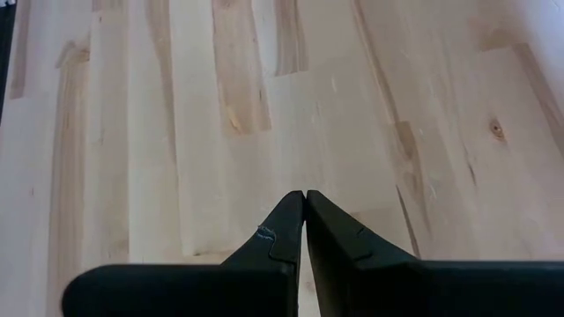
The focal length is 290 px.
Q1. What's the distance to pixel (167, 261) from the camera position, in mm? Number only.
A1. 228

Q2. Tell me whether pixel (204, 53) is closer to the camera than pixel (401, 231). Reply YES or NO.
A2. NO

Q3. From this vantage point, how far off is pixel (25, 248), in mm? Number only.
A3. 249

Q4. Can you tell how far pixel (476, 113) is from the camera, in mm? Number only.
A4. 223

